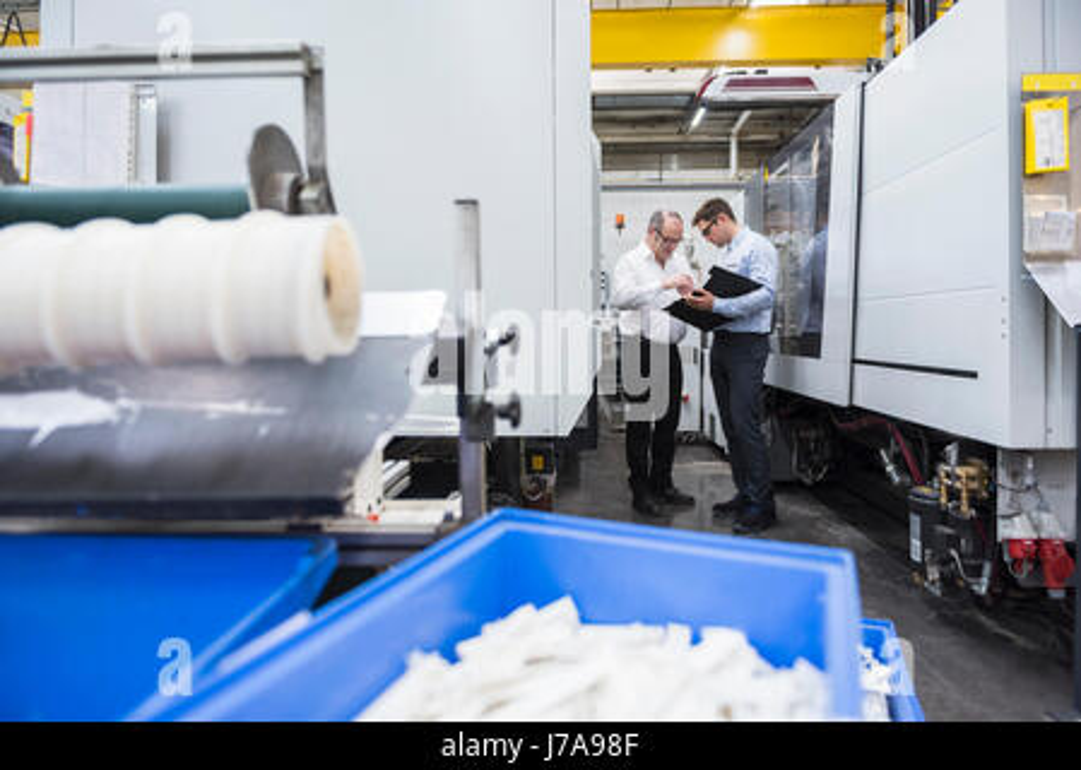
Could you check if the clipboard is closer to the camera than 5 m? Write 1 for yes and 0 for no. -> 1
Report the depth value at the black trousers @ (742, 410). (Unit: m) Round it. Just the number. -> 4.1
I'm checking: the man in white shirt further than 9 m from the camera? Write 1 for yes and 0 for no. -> 0
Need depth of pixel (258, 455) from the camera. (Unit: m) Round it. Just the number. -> 1.5
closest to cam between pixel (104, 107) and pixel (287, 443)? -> pixel (287, 443)
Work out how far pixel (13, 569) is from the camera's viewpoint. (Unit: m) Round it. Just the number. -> 1.5
